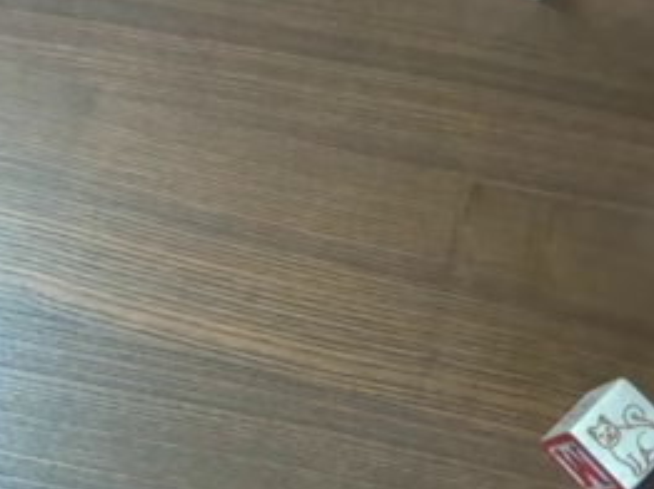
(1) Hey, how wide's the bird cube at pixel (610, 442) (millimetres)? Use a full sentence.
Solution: The true width of the bird cube at pixel (610, 442) is 38 mm.
